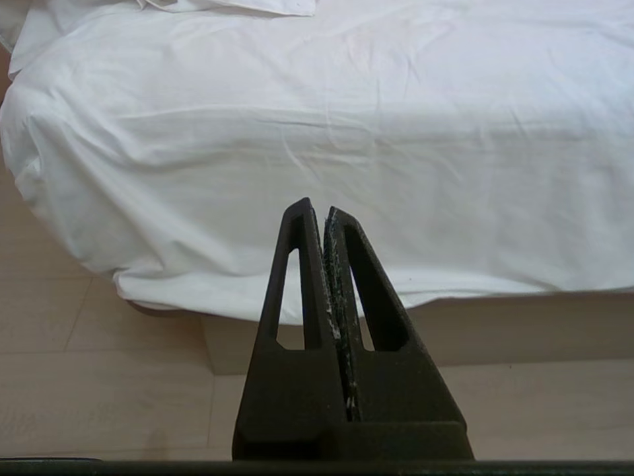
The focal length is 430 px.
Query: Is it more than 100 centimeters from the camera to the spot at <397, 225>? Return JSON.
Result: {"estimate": false}
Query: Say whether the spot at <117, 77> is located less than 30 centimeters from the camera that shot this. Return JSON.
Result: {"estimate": false}
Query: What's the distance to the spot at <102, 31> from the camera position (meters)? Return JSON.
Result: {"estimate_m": 0.498}
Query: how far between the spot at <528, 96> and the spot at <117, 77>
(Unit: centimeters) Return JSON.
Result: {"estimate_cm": 42.2}
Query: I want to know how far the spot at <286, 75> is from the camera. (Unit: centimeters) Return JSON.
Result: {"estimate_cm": 44.0}
